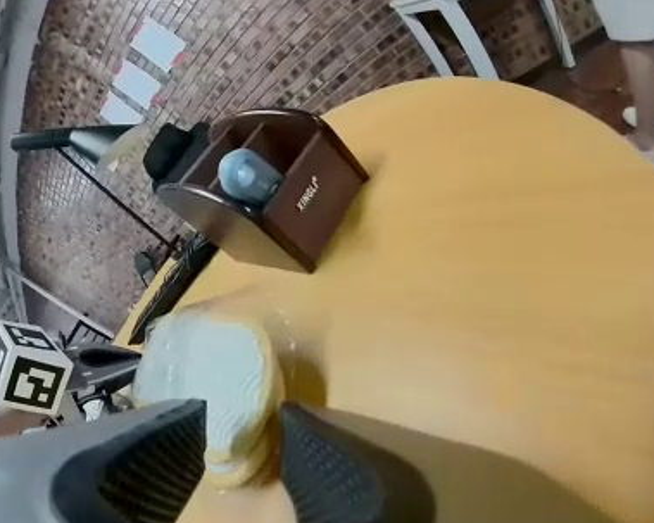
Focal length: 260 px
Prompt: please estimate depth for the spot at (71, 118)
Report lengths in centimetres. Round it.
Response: 115cm from the camera.

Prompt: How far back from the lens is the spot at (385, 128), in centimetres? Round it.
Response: 26cm, roughly.

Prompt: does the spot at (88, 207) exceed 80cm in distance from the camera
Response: yep

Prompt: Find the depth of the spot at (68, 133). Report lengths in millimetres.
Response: The depth is 347mm.

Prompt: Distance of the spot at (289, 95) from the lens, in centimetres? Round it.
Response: It's 132cm away.

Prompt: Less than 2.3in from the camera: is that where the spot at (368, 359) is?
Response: nope

